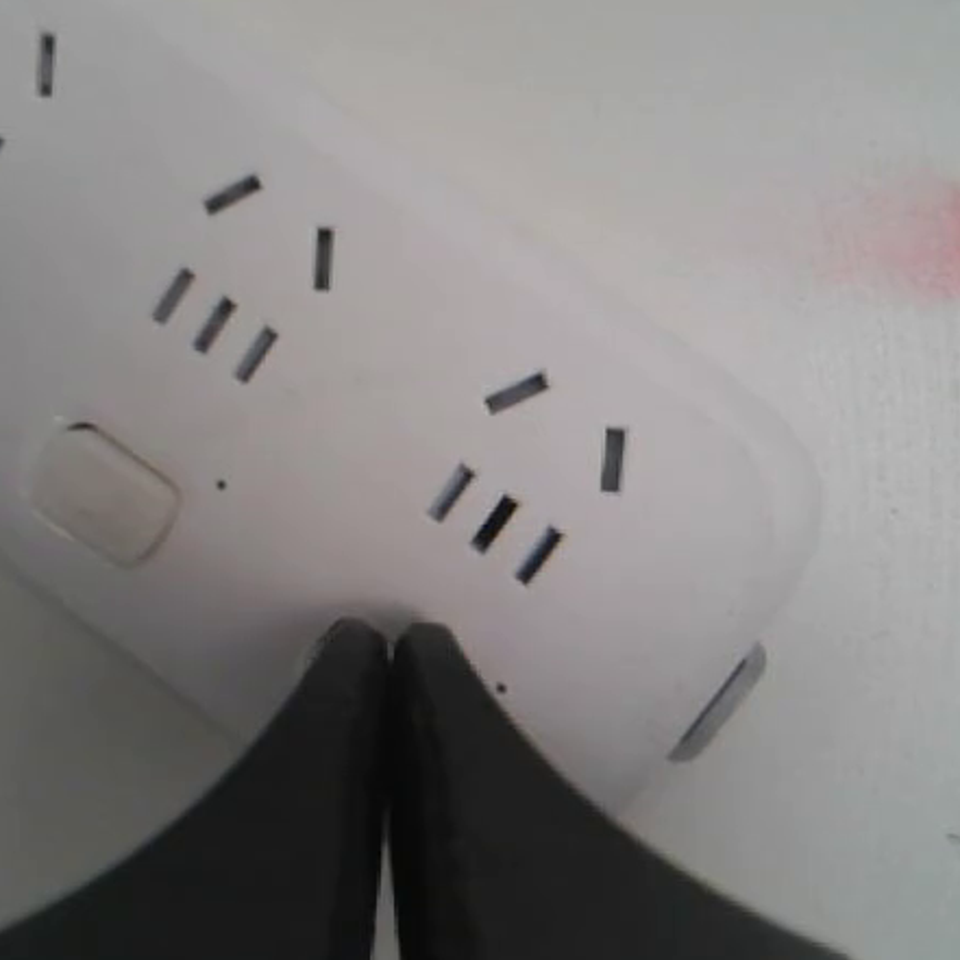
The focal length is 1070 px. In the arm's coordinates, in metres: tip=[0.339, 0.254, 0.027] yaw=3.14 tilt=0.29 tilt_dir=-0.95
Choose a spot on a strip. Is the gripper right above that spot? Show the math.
Strip: at (336, 397)
Spot straight below the gripper: (418, 678)
Error right in the image: about -0.008 m
Error up in the image: about 0.040 m
Image right, in the arm's axes = (cos(yaw), sin(yaw)) = (cos(3.14), sin(3.14)) = (-1.000, 0.002)
Image up, in the arm's axes = (-sin(yaw), cos(yaw)) = (-0.002, -1.000)
Move = error right * image right + error up * image up = -0.008 * (-1.000, 0.002) + 0.040 * (-0.002, -1.000) = (0.008, -0.040) m
Goal = tip + move = (0.339, 0.254) + (0.008, -0.040) = (0.347, 0.214) m
Length of the move = sqrt(0.008^2 + (-0.040)^2) = 0.041 m
Lined up (within 0.02 m)? 0.041 >= 0.02, so no
